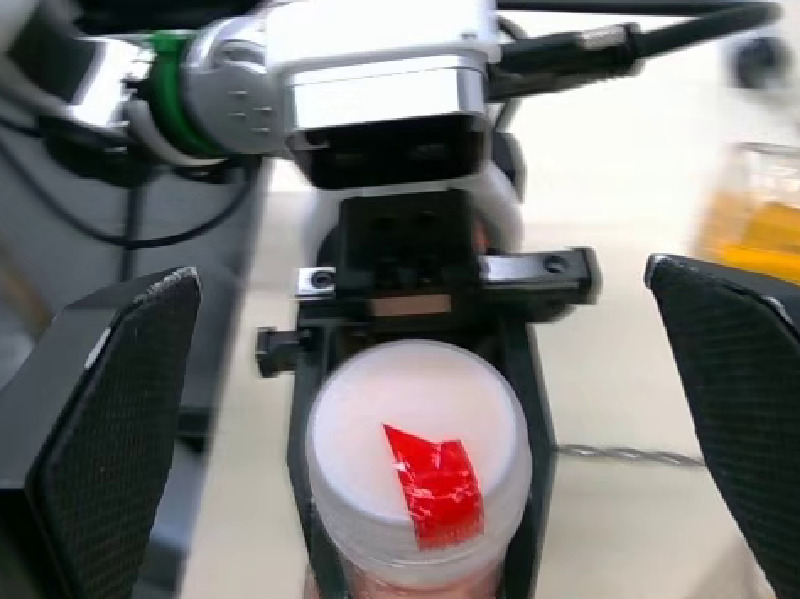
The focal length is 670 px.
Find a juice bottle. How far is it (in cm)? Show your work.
Pixel: (417, 434)
Edges: (313, 492), (527, 492)
Size in pixels = 527 - 313 = 214 px
Actual size ≈ 3.5 cm
Distance from the camera = focal length · actual size / size in pixels = 670 · 3.5 / 214 = 11.0 cm
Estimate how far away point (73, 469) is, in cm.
6.1
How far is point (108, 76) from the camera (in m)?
0.32
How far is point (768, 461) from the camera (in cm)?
7.4
